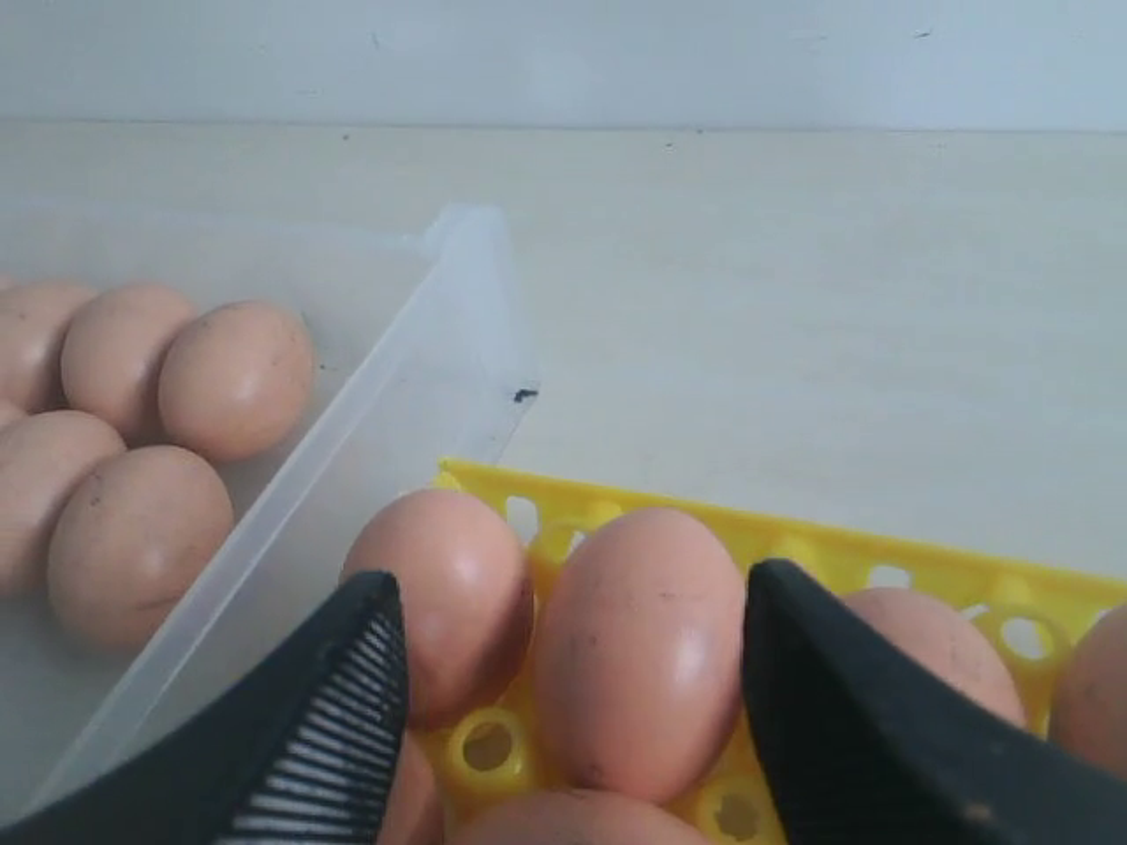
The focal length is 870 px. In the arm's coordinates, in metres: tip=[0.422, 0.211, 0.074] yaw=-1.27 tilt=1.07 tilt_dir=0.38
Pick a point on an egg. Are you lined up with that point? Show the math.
Egg: at (455, 555)
Where the gripper would land, going straight down: (596, 733)
Error right in the picture ~ -0.027 m
Error up in the picture ~ 0.035 m
Picture right, in the arm's axes = (cos(yaw), sin(yaw)) = (cos(-1.27), sin(-1.27)) = (0.296, -0.955)
Picture up, in the arm's axes = (-sin(yaw), cos(yaw)) = (0.955, 0.296)
Move = error right * picture right + error up * picture up = -0.027 * (0.296, -0.955) + 0.035 * (0.955, 0.296) = (0.025, 0.036) m
Target = tip + move = (0.422, 0.211) + (0.025, 0.036) = (0.447, 0.247) m
Distance to move = sqrt(0.025**2 + 0.036**2) = 0.044 m
Lined up (within 0.02 m)? 0.044 >= 0.02, so no
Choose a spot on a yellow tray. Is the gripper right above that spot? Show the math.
Yellow tray: at (1034, 608)
Where the gripper would land, going straight down: (596, 733)
Error right in the picture ~ 0.088 m
Error up in the picture ~ 0.029 m
Picture right, in the arm's axes = (cos(yaw), sin(yaw)) = (cos(-1.27), sin(-1.27)) = (0.296, -0.955)
Picture up, in the arm's axes = (-sin(yaw), cos(yaw)) = (0.955, 0.296)
Move = error right * picture right + error up * picture up = 0.088 * (0.296, -0.955) + 0.029 * (0.955, 0.296) = (0.054, -0.075) m
Target = tip + move = (0.422, 0.211) + (0.054, -0.075) = (0.476, 0.136) m
Distance to move = sqrt(0.054**2 + (-0.075)**2) = 0.092 m
Lined up (within 0.02 m)? 0.092 >= 0.02, so no
